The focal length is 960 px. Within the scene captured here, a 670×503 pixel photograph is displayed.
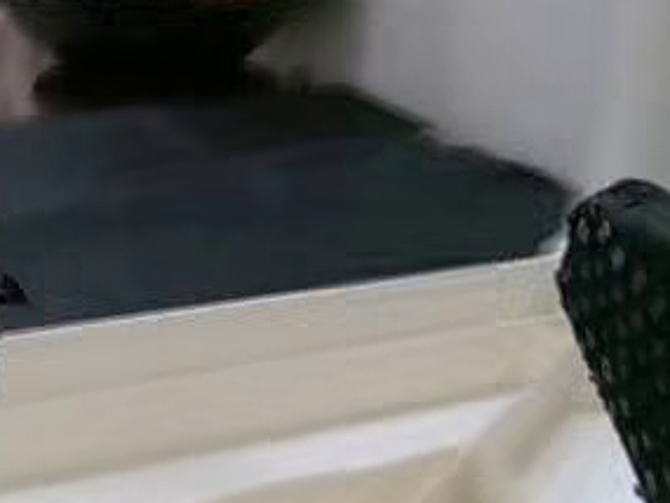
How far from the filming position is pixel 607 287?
3.77 inches

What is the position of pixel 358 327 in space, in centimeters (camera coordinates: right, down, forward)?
(0.9, 3.1, 40.0)

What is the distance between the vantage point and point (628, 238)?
0.091m

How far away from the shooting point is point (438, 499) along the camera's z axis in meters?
0.313

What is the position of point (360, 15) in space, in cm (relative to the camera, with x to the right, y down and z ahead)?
(2.5, -23.1, 92.5)

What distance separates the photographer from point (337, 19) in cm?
96.0

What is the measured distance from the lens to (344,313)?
40.3 cm

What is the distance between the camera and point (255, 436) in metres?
0.355

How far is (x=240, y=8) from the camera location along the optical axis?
2.996 ft

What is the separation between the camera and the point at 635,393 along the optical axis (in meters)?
0.092

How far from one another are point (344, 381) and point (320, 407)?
0.055ft

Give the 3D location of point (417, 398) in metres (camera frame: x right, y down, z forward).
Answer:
(0.031, 0.057, 0.382)

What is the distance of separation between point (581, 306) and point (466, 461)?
0.244 metres

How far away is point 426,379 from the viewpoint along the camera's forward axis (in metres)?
0.389
